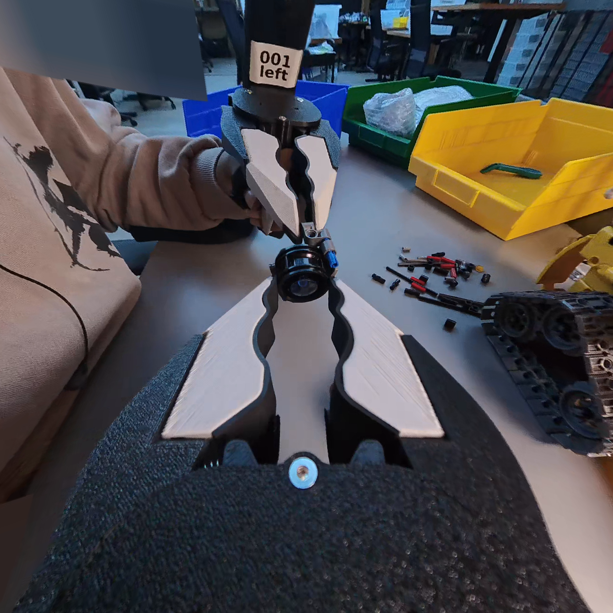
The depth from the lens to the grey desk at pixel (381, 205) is 41 centimeters.
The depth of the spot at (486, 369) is 22 centimeters.
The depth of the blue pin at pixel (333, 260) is 14 centimeters.
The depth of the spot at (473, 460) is 6 centimeters.
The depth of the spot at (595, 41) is 328 centimeters.
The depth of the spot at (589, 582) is 14 centimeters.
